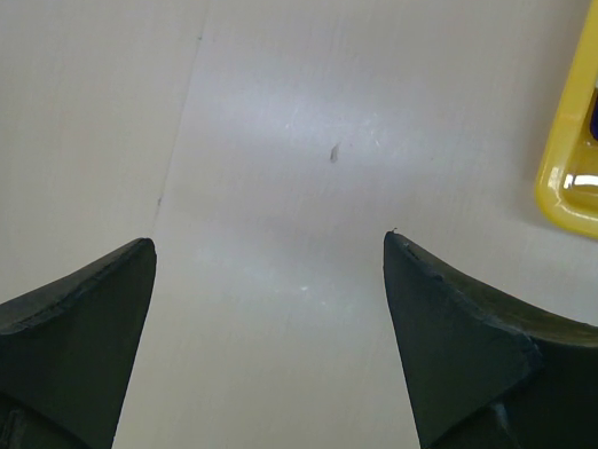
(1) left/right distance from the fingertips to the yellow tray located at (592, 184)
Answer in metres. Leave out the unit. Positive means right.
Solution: 0.173
